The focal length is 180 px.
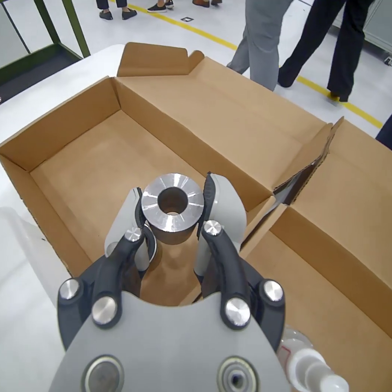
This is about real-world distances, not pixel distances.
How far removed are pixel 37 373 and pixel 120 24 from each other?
2.530 metres

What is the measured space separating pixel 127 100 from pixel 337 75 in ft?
4.675

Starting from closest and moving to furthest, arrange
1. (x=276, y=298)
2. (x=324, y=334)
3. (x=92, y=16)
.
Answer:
(x=276, y=298)
(x=324, y=334)
(x=92, y=16)

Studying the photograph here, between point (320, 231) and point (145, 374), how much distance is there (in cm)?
20.8

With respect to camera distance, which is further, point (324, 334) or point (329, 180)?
point (329, 180)

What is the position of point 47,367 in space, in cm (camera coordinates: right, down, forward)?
(-17.2, 20.3, 17.6)

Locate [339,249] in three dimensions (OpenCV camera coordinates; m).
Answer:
(0.150, 0.056, 0.192)

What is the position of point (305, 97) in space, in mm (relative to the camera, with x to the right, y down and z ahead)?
(783, -702, 1267)

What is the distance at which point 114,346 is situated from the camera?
0.049 metres

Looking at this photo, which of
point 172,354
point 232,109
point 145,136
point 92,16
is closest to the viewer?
point 172,354

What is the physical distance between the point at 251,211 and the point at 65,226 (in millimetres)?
262

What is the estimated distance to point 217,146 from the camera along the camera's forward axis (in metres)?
0.227

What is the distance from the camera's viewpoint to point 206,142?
0.227 metres

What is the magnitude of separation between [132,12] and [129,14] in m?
0.046

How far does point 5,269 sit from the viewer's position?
197mm

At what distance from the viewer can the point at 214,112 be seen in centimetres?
29.5

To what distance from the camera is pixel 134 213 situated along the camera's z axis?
100 millimetres

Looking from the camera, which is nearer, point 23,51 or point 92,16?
point 23,51

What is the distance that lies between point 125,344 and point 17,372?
0.925ft

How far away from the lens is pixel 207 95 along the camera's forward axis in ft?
1.118

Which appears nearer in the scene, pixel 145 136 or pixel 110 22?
pixel 145 136

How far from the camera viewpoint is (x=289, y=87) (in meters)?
1.298

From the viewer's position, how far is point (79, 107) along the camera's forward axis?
0.857ft
